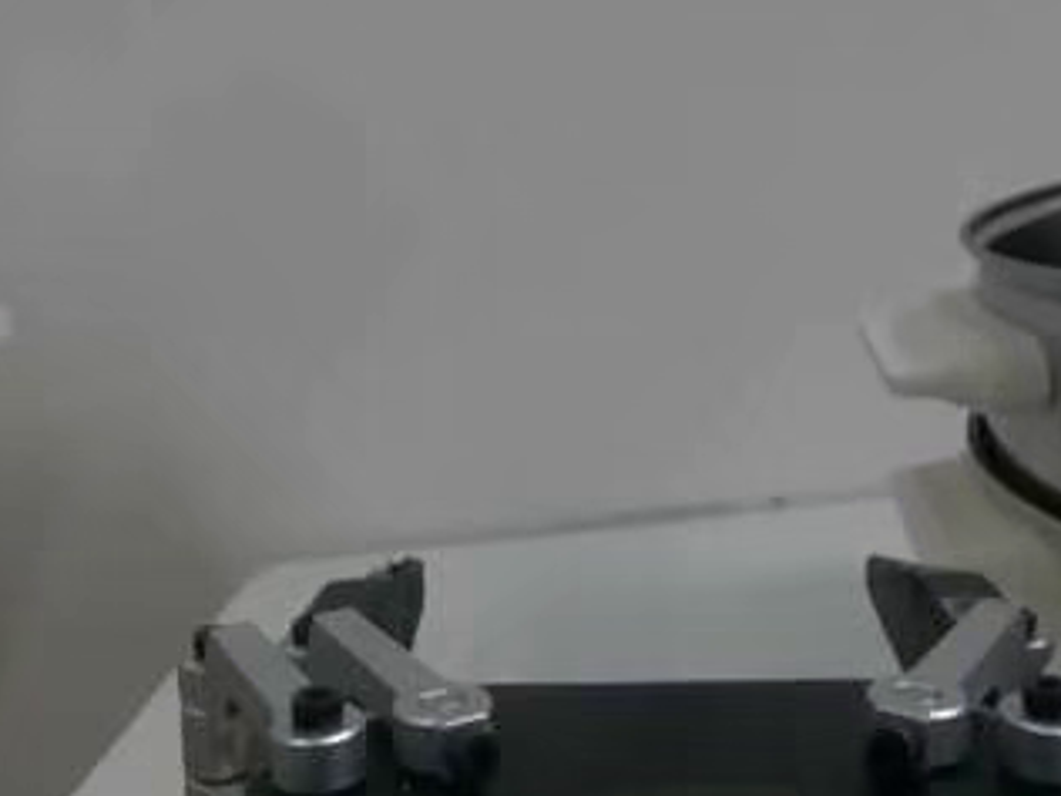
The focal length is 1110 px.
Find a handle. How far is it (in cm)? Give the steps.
Location: (958, 354)
Edges: (871, 350), (1042, 350)
Span in pixels = 1042 - 871 = 171 px
Actual span: about 5.2 cm
Depth = focal length * actual span / span in pixels = 1110 * 5.2 / 171 = 33.8 cm
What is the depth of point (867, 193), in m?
0.688
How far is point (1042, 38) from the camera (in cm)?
66.1
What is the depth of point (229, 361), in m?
0.737
